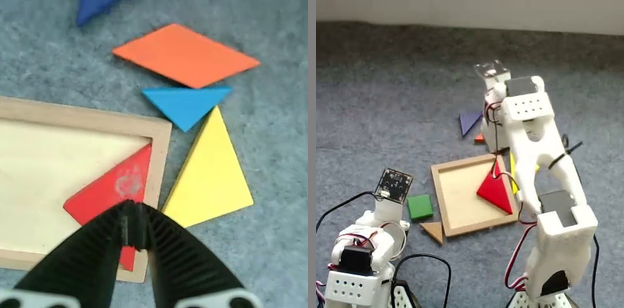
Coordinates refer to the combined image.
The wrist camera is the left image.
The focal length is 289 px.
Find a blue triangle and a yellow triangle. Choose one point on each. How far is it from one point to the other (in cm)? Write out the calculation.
Blue triangle: pixel (185, 103), depth ~ 15.6 cm
Yellow triangle: pixel (207, 173), depth ~ 17.3 cm
Gap across the image ~ 4.2 cm
Depth gap = 17.3 - 15.6 = 1.7 cm
Distance = sqrt(gap across the image**2 + depth gap**2) = sqrt(4.2**2 + 1.7**2) = 4.5 cm
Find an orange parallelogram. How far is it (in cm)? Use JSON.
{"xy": [185, 55], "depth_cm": 14.6}
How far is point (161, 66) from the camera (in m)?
0.148
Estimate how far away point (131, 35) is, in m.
0.152
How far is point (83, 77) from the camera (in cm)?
16.0
